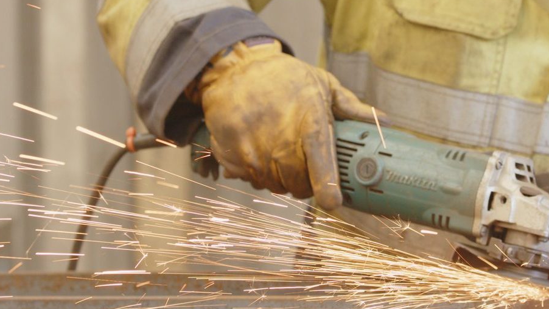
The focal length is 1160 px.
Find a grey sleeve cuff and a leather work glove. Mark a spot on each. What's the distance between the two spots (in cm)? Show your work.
Grey sleeve cuff: pixel (188, 66), depth ≈ 91.4 cm
Leather work glove: pixel (276, 120), depth ≈ 89.0 cm
Difference in the image plane ≈ 8.3 cm
Depth difference = 91.4 - 89.0 = 2.4 cm
Straight-line distance = sqrt(difference in the image plane^2 + depth difference^2) = sqrt(8.3^2 + 2.4^2) = 8.6 cm
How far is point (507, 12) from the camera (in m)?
0.986
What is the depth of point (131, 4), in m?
0.956
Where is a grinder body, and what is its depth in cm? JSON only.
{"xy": [460, 192], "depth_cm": 84.5}
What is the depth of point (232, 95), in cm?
89.6
